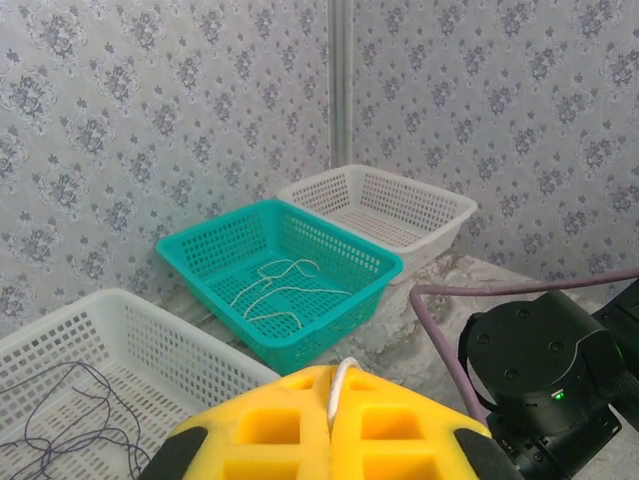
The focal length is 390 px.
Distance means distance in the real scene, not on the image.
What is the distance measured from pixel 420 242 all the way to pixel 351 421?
601 mm

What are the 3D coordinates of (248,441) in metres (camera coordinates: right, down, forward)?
(-0.013, 0.035, 0.068)

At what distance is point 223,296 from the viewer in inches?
27.43

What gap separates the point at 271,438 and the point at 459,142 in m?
0.81

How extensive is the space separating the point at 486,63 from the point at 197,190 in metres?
0.57

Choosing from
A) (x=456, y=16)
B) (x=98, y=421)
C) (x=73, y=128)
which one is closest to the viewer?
(x=98, y=421)

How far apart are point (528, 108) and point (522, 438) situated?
617 millimetres

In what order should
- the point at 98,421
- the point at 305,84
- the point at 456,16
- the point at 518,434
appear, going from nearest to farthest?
the point at 518,434 → the point at 98,421 → the point at 456,16 → the point at 305,84

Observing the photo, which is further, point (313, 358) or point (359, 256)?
point (359, 256)

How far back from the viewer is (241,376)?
0.44 meters

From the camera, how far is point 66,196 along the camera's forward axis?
56.2 centimetres

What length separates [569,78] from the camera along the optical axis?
24.60 inches

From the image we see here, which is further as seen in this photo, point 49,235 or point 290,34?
point 290,34

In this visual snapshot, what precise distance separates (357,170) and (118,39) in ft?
1.86

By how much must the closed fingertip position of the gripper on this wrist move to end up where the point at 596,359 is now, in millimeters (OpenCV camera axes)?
(145, 29, 115)

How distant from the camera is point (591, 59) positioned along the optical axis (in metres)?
0.60

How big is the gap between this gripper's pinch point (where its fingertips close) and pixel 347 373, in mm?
11

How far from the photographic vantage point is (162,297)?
0.71 m

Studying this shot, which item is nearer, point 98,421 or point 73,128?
point 98,421

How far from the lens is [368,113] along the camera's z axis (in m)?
0.91

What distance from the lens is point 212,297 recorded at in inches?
20.98

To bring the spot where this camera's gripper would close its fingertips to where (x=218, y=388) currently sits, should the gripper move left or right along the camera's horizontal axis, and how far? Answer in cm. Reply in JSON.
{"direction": "left", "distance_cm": 12.8}

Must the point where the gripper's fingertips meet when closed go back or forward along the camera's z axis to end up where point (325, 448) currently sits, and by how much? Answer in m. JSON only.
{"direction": "back", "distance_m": 0.035}

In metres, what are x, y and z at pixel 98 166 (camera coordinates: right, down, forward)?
(-0.339, -0.111, 0.583)

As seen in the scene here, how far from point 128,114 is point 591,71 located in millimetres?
718

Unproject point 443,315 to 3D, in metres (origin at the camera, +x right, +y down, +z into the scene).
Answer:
(0.197, 0.123, 0.645)

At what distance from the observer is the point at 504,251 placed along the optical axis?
81.5cm
